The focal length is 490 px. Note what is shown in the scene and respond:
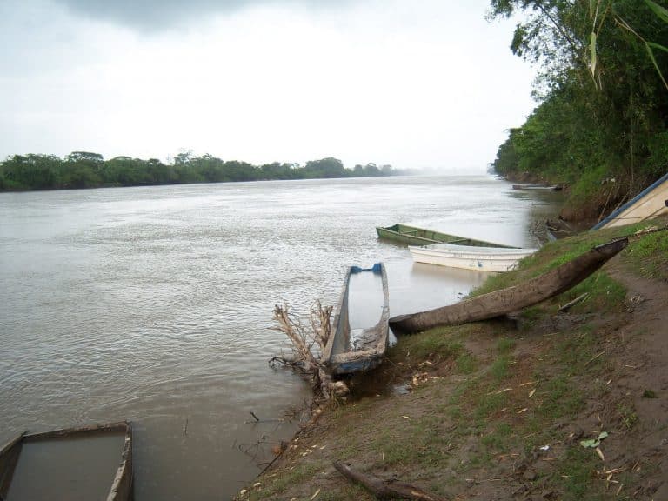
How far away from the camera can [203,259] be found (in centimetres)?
1905

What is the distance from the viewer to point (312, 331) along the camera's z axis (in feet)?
32.0

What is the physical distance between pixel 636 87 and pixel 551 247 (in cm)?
764

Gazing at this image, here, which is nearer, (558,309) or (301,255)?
(558,309)

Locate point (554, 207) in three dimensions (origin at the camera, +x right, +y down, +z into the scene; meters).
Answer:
(14.13, -2.76, 31.67)

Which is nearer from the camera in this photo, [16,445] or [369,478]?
[369,478]

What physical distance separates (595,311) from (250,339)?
617cm

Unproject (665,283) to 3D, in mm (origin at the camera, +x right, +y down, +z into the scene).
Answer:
(3842, 388, 5723)

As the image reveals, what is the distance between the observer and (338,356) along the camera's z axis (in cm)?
651

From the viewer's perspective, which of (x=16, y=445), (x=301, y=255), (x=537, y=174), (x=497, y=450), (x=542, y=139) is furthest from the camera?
(x=537, y=174)

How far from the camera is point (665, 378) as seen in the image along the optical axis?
4.05 metres

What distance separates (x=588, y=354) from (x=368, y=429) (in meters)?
2.40

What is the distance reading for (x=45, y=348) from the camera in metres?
9.85

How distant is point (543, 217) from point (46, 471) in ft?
87.3

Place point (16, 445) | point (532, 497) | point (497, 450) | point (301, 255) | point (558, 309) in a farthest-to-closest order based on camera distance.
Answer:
point (301, 255)
point (558, 309)
point (16, 445)
point (497, 450)
point (532, 497)

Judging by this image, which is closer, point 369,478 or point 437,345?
point 369,478

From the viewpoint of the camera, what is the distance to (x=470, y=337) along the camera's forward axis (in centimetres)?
702

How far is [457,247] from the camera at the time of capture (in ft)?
53.4

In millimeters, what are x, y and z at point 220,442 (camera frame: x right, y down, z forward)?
(-1422, 2402, 6191)

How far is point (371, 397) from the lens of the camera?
21.0ft

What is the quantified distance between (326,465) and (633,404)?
267cm

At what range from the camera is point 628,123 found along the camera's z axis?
17.0 meters

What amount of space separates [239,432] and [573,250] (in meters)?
7.29
